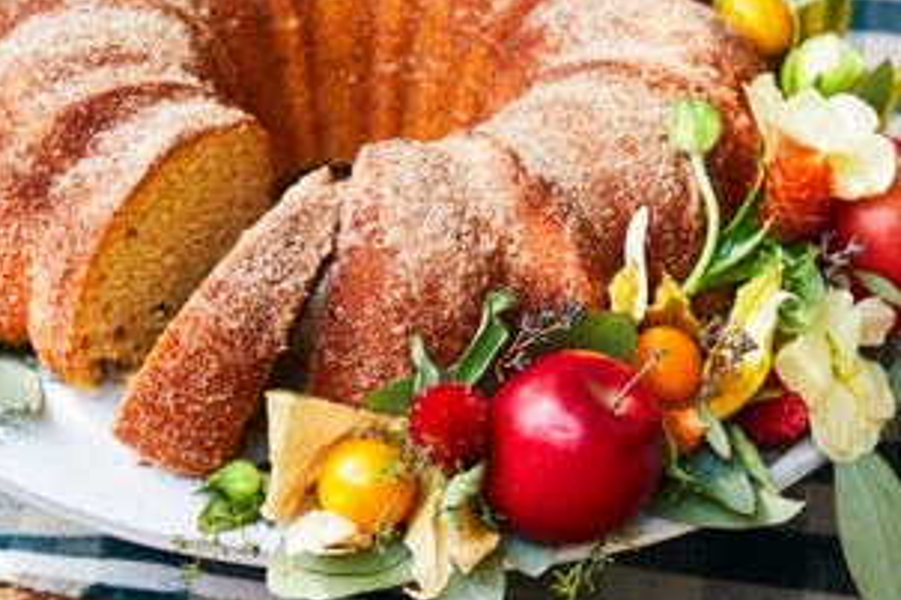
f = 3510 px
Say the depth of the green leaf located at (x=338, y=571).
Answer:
91.1 centimetres
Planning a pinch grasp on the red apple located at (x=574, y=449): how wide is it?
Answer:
5.1 centimetres
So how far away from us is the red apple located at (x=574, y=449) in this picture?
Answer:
89.8 centimetres
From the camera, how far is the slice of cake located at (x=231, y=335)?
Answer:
94.4 centimetres
